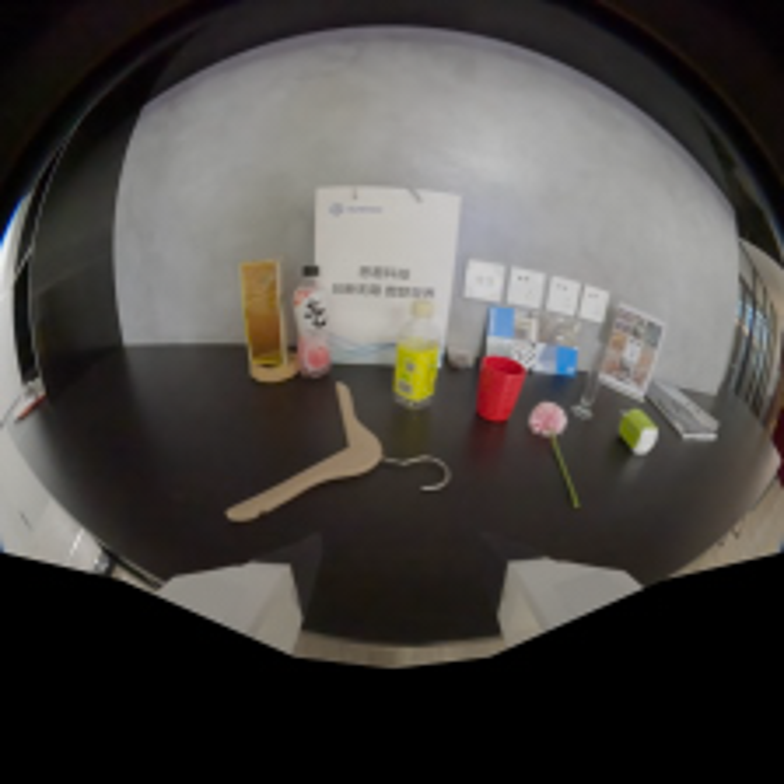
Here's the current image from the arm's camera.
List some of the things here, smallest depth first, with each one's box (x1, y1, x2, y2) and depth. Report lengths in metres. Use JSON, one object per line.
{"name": "wooden clothes hanger", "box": [228, 382, 452, 522], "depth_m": 0.386}
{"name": "red plastic cup", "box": [476, 357, 525, 424], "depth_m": 0.436}
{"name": "yellow drink bottle", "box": [392, 301, 441, 410], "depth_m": 0.444}
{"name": "pink flower", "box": [528, 402, 567, 438], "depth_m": 0.446}
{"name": "pink drink bottle", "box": [294, 266, 332, 378], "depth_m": 0.487}
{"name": "white sign board", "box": [315, 186, 462, 364], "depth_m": 0.500}
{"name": "clear wine glass", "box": [570, 368, 598, 420], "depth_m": 0.510}
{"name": "white sign board", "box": [546, 276, 581, 315], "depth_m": 0.611}
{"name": "white sign board", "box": [508, 266, 546, 308], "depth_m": 0.613}

